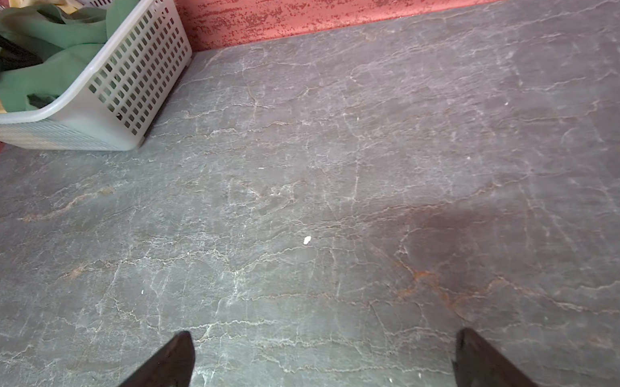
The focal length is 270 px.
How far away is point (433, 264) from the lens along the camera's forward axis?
0.194 metres

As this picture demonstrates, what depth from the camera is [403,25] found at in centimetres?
32.4

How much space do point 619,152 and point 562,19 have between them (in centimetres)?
14.9

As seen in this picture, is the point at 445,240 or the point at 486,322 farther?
the point at 445,240

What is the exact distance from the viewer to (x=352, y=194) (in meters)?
0.243

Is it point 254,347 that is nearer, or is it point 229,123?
point 254,347

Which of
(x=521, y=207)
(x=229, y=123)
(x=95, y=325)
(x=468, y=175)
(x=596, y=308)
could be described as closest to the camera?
(x=596, y=308)

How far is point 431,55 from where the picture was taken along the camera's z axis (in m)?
0.288

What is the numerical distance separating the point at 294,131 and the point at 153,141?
0.214 m

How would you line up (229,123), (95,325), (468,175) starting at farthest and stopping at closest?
(229,123)
(95,325)
(468,175)

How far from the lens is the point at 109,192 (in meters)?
0.362

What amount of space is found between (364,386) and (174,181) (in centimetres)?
28.5

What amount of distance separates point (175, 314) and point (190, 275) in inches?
1.30

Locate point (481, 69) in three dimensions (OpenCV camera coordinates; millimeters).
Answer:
(168, -113, 258)

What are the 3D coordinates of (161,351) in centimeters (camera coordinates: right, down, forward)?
(-4.4, 4.4, 8.2)

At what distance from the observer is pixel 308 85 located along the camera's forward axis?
0.332 m

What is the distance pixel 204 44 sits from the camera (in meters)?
0.490

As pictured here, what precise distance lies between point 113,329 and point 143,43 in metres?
0.306

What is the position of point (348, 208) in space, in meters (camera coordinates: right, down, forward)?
(0.035, 0.012, 0.238)

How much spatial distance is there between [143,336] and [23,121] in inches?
9.49

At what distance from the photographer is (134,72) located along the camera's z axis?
33.9 cm

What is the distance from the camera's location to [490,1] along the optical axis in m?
0.314
